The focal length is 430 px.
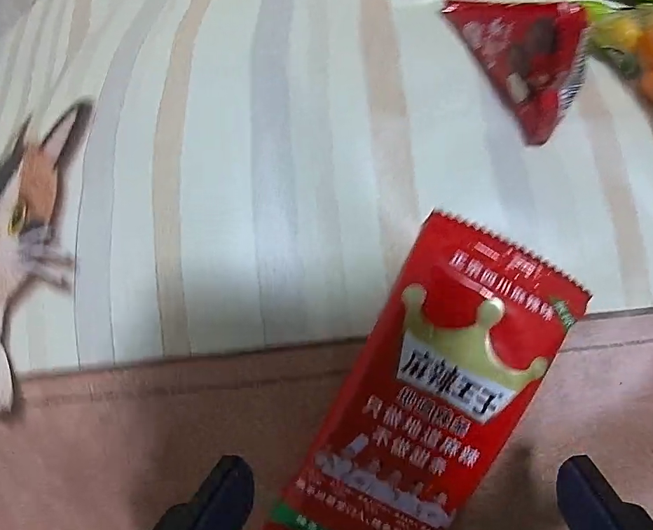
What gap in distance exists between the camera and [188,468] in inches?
5.87

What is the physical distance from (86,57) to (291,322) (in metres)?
0.21

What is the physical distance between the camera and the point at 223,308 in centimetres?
15.6

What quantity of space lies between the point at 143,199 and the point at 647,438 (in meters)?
0.22

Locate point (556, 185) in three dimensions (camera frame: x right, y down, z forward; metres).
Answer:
(0.077, -0.031, 0.133)

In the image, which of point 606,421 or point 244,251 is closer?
point 606,421

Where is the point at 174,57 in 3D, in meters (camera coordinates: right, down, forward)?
(-0.078, -0.105, 0.190)

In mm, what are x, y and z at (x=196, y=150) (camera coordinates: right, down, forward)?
(-56, -50, 175)

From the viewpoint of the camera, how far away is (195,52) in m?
0.19

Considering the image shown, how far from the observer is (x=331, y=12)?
0.17m

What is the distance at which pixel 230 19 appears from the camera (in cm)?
18.8

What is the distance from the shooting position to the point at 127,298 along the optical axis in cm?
16.9

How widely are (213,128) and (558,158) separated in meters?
0.14

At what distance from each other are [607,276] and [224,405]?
0.14m

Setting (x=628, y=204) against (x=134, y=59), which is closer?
(x=628, y=204)

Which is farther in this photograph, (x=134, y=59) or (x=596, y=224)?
(x=134, y=59)

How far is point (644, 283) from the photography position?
0.393 ft

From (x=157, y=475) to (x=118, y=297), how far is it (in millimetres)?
75

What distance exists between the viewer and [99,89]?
19.5 cm

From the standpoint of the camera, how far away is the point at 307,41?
6.79 inches

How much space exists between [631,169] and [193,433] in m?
0.19
